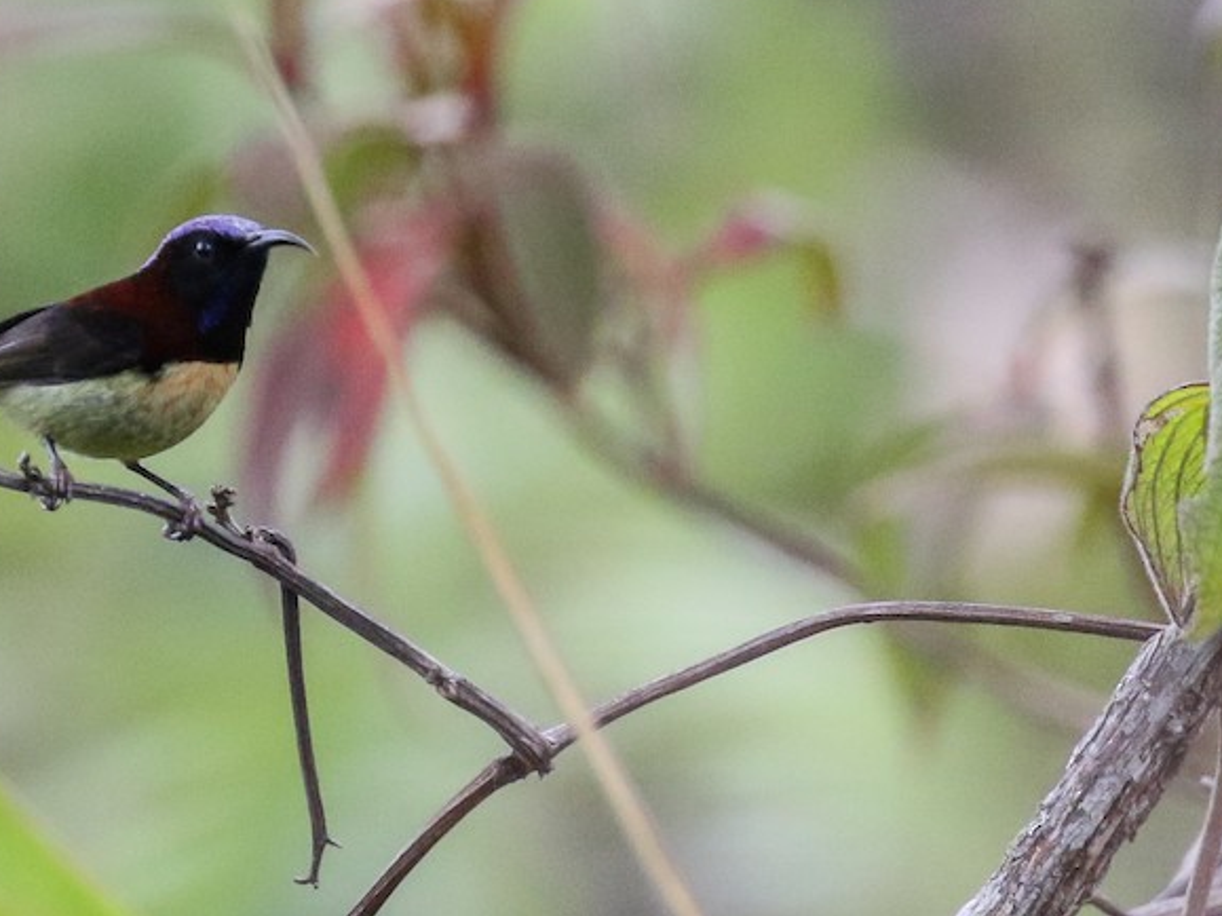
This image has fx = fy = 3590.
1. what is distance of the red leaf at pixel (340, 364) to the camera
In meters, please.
Approximately 0.742 meters.
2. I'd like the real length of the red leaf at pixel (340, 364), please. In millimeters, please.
Best guess, 72 millimeters.
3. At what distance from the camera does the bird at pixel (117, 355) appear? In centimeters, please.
Looks like 67.1 centimeters.
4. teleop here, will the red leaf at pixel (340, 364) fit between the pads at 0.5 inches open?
no
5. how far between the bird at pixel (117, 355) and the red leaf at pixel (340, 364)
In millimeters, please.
Roughly 84 millimeters.
